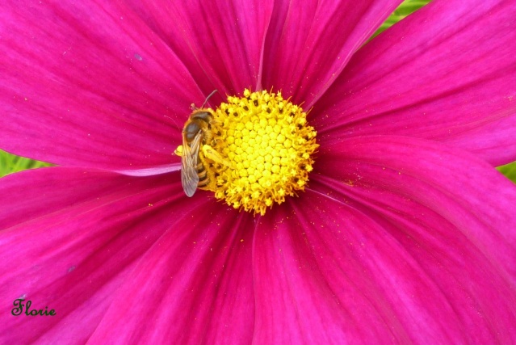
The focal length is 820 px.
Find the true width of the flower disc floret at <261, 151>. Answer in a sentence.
It measures about 0.6 inches.
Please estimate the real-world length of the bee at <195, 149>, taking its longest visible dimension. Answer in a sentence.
I'd say 0.5 inches.
